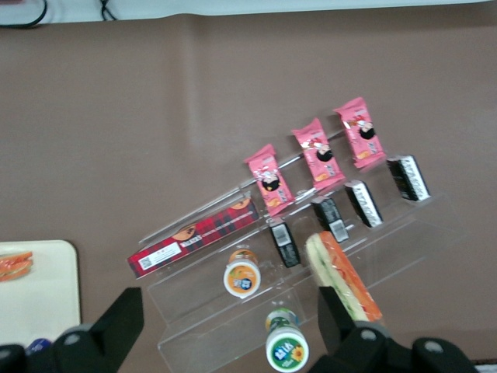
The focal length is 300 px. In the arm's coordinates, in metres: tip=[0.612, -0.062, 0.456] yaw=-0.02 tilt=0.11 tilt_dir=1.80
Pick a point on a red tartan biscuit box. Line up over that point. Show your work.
Red tartan biscuit box: pixel (238, 215)
Going straight down, the gripper lands at: (253, 214)
Gap right in the image ≈ -0.024 m
Gap up in the image ≈ 0.000 m
Image right, in the arm's axes = (cos(yaw), sin(yaw)) = (cos(-0.02), sin(-0.02)) = (1.000, -0.020)
Image up, in the arm's axes = (-sin(yaw), cos(yaw)) = (0.020, 1.000)
Move = gap right × image right + gap up × image up = -0.024 × (1.000, -0.020) + 0.000 × (0.020, 1.000) = (-0.024, 0.000) m
Goal = tip + move = (0.612, -0.062) + (-0.024, 0.000) = (0.588, -0.062) m
Length of the move = √((-0.024)² + 0.000²) = 0.024 m
Lined up before moving (within 0.02 m)? 0.024 ≥ 0.02, so no
